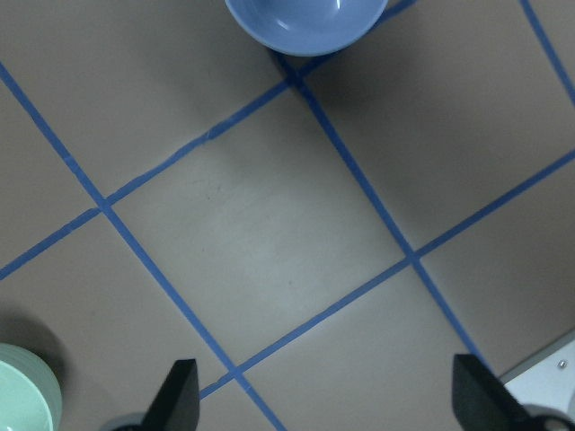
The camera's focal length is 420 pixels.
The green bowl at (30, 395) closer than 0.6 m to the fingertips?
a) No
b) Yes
b
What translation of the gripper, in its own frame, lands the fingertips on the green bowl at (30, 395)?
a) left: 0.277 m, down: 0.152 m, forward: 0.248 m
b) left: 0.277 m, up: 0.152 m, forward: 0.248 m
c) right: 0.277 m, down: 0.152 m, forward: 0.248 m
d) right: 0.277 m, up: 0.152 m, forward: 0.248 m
a
